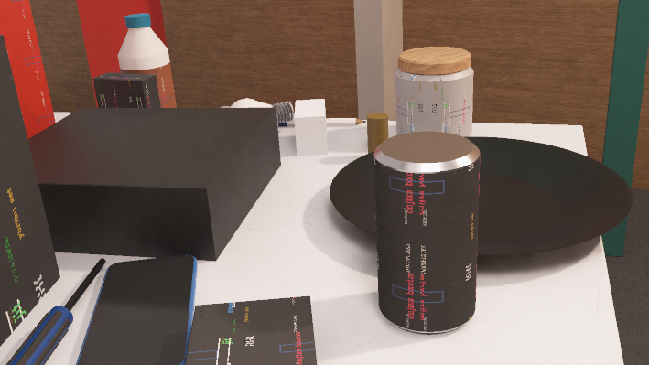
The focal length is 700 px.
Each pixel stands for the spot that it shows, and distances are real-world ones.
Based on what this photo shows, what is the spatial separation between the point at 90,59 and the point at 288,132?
74.10 inches

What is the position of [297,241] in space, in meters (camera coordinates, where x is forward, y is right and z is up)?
(0.596, -0.023, -0.050)

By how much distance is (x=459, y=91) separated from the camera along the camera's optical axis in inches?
29.97

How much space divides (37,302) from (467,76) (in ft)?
1.606

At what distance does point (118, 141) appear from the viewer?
66.3 cm

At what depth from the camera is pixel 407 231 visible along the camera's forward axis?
0.434 meters

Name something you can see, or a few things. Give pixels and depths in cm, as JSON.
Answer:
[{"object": "cylinder", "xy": [376, 130], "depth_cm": 74.1}, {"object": "box", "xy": [154, 177], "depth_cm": 57.0}, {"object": "screwdriver", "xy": [41, 342], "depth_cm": 44.9}, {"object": "phone", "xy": [139, 323], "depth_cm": 47.8}]

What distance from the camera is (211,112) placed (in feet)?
2.399

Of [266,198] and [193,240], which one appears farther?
[266,198]

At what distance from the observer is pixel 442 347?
1.479 ft

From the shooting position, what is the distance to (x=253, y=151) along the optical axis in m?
0.661

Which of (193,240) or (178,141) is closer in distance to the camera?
(193,240)

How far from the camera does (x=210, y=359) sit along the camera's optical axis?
40.6 centimetres

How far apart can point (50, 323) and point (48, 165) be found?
19.5 cm

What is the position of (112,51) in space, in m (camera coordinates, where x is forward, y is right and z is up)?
(2.480, -0.766, 0.472)

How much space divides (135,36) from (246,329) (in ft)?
1.697

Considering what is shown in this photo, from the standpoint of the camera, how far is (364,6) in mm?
1881
